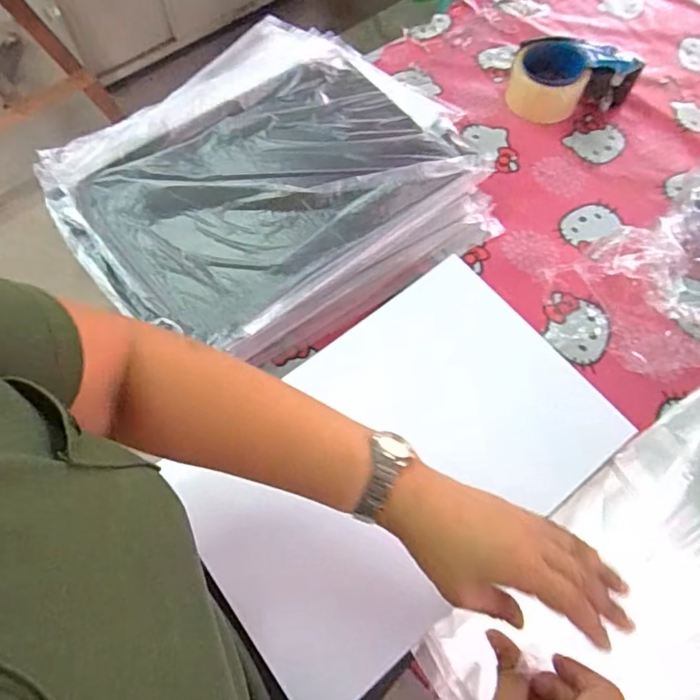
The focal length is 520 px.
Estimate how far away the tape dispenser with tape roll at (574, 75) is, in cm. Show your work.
Endpoints: (510, 70), (642, 69)
Real size ≈ 17.6 cm
Apparent size = √((642 - 510)² + (70 - 69)²) = 132 px
Distance = focal length × real size / apparent size = 520 × 17.6 / 132 = 69.3 cm
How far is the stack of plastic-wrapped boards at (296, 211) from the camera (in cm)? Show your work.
Endpoints: (105, 297), (437, 102)
Real size ≈ 44.4 cm
Apparent size = √((437 - 105)² + (297 - 102)²) = 385 px
Distance = focal length × real size / apparent size = 520 × 44.4 / 385 = 60.0 cm
